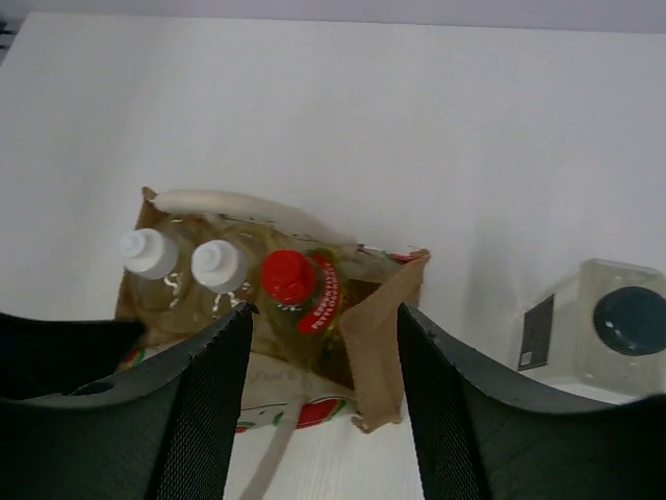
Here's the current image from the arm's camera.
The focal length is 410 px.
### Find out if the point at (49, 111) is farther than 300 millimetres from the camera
Yes.

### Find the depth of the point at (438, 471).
92 millimetres.

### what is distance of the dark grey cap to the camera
208 millimetres.

